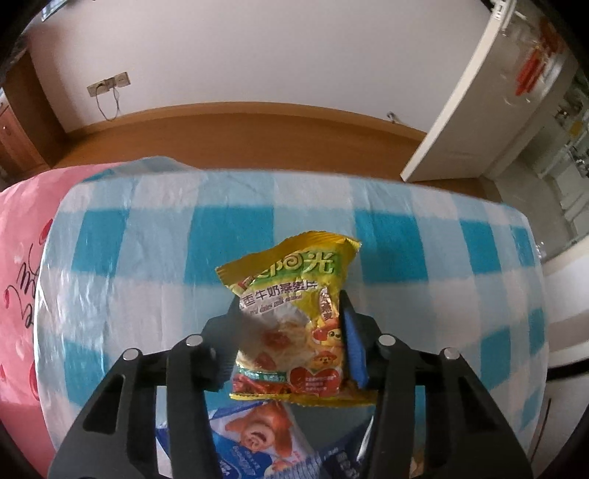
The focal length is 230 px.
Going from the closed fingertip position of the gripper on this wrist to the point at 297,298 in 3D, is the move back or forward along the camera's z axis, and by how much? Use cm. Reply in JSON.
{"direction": "back", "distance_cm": 3.0}

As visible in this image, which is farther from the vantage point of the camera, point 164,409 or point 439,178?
point 439,178

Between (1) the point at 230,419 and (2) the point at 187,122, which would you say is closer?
(1) the point at 230,419

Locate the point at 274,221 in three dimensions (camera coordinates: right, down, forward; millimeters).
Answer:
(-11, -13, 152)

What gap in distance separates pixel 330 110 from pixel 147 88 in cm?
103.3

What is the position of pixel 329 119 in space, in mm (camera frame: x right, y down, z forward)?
(213, -674, 1120)

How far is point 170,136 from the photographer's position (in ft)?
3.287

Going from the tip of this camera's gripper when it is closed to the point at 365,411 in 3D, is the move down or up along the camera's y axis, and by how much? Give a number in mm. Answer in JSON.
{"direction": "down", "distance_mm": 73}

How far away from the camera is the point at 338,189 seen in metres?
0.167

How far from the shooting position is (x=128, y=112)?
951mm

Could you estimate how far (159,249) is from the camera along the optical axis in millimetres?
135

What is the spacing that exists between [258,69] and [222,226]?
41.87 inches

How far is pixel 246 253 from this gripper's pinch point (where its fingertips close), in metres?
0.040

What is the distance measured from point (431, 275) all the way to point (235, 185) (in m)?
0.164

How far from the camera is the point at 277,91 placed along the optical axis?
960 mm

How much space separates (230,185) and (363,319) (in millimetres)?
127

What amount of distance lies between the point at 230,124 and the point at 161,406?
122.0 cm

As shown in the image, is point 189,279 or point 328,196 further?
point 328,196

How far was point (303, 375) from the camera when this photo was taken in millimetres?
83

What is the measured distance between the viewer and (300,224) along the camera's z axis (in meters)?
0.153

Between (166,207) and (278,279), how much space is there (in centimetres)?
10.5

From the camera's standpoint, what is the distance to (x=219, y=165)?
948 mm

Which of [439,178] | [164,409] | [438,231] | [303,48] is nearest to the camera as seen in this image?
[164,409]

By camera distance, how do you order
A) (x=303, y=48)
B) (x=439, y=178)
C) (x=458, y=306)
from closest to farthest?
(x=458, y=306), (x=303, y=48), (x=439, y=178)

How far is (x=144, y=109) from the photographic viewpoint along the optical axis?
3.165 feet

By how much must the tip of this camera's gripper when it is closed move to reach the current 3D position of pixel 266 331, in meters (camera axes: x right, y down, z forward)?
(-0.011, 0.006, -0.036)

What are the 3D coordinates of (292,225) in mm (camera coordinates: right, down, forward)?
(1, -10, 152)
